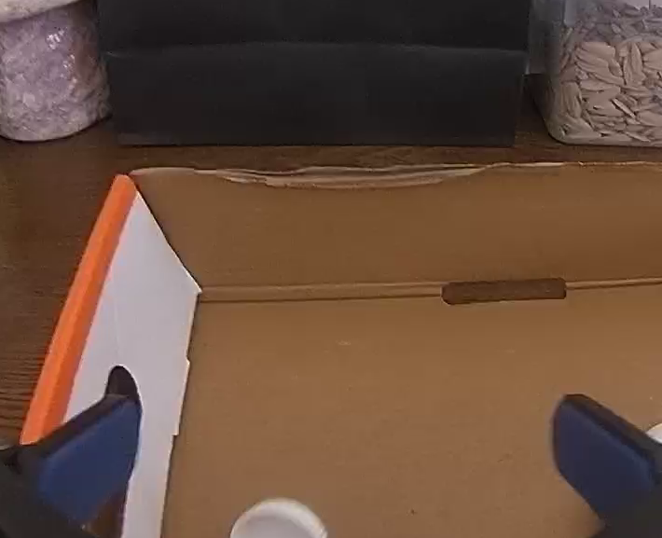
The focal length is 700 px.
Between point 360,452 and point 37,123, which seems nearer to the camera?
point 360,452

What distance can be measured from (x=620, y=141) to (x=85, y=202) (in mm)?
332

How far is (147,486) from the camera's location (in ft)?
0.751

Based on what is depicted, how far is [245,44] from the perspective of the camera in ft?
1.288

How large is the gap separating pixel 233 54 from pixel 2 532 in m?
0.361

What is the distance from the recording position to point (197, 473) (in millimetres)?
247

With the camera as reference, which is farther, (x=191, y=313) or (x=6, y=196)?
(x=6, y=196)

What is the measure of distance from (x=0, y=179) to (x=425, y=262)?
0.917 ft

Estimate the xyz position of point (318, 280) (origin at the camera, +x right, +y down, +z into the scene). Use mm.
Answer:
(-6, 5, 310)

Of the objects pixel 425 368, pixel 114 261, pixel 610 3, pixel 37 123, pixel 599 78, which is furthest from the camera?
pixel 37 123

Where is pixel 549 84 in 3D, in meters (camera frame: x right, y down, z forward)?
(0.137, -0.115, 0.411)

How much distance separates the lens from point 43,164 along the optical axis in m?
0.420

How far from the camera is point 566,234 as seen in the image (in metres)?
0.294

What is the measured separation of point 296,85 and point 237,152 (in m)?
0.057

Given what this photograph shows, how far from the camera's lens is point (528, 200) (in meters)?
0.282

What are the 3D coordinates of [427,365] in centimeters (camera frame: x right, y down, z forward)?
(4.0, 4.0, 28.4)

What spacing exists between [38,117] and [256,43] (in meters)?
0.159

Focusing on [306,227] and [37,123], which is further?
[37,123]

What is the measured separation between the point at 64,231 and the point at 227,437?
0.173 meters

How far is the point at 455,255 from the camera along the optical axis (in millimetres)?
301

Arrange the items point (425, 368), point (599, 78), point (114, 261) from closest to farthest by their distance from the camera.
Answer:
point (114, 261)
point (425, 368)
point (599, 78)

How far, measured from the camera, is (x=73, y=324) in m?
0.207

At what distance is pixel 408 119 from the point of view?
1.360ft
